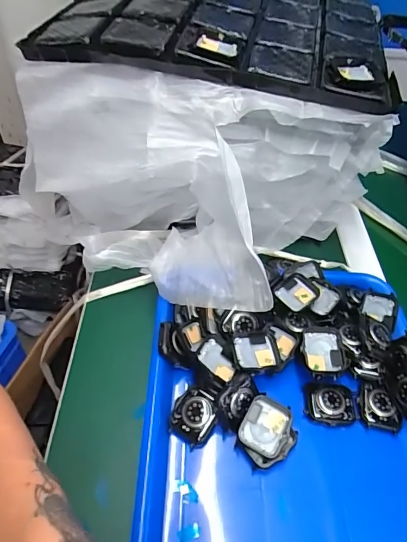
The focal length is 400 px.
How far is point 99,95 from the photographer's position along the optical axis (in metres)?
0.376

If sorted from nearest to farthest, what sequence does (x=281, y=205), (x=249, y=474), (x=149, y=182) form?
(x=249, y=474) < (x=149, y=182) < (x=281, y=205)

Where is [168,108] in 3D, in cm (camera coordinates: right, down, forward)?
(-3.1, -14.1, 34.8)

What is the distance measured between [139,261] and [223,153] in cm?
13.5

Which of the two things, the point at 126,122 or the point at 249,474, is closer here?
the point at 249,474

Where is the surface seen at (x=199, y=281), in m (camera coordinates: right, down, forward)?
(-0.004, 0.010, 0.378)

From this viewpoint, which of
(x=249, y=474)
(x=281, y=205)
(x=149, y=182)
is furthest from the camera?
(x=281, y=205)

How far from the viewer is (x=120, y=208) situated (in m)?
0.455

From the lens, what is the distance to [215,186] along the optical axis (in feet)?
1.220

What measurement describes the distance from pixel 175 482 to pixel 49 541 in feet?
0.412

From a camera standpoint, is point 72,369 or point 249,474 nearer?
point 249,474

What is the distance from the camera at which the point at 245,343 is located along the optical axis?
37.0cm

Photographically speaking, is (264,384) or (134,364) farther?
(134,364)

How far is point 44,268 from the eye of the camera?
106.8 cm

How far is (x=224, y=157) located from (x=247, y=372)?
0.188m

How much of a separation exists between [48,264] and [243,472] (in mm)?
865

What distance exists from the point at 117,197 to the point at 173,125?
0.371 ft

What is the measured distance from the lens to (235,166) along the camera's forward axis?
353 millimetres

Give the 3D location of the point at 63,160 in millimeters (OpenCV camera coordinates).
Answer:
(-139, -109, 400)

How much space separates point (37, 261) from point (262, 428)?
2.853ft

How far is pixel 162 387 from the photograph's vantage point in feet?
1.162

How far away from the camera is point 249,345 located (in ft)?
1.214

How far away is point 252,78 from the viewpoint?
34.0cm
